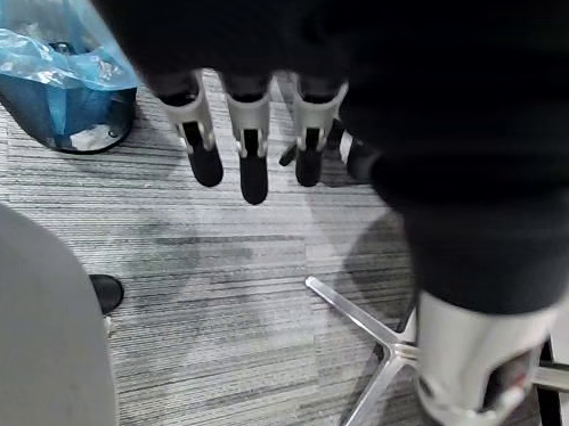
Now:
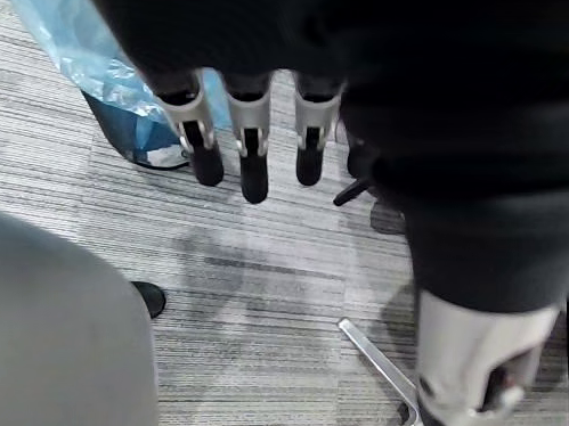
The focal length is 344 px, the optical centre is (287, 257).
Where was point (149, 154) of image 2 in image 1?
[73, 139]
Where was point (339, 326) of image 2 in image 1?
[305, 284]
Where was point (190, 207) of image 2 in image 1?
[130, 189]
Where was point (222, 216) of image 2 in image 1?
[167, 194]
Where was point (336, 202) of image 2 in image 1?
[282, 162]
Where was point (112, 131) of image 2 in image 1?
[23, 118]
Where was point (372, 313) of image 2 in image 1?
[335, 266]
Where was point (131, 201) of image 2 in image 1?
[64, 192]
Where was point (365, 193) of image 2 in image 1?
hidden
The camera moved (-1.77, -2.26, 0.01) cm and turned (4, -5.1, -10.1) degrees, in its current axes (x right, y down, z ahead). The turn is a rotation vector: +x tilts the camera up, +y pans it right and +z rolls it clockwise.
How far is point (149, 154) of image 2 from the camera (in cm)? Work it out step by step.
Match in image 1: (73, 139)
Lens distortion: small
Corrected for the turn = (73, 139) rotated by (-4, 5.1, 10.1) degrees = (137, 139)
Disparity in y = 139 - 154 = -15 px
Pixels from centre = 139 - 257 = -118 px
Depth = (focal length · move down - pixels from centre · move ahead) / disparity = (344 · (-2.26) - (-118) · 0.01) / (-15) = (-777.44 - (-1.18)) / (-15) = -776.26 / (-15) = 51.8 cm
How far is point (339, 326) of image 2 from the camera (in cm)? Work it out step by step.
Match in image 1: (305, 284)
Lens distortion: small
Corrected for the turn = (305, 284) rotated by (-4, 5.1, 10.1) degrees = (329, 314)
Disparity in y = 314 - 326 = -12 px
Pixels from centre = 314 - 257 = 57 px
Depth = (focal length · move down - pixels from centre · move ahead) / disparity = (344 · (-2.26) - 57 · 0.01) / (-12) = (-777.44 - 0.57) / (-12) = -778.01 / (-12) = 64.8 cm
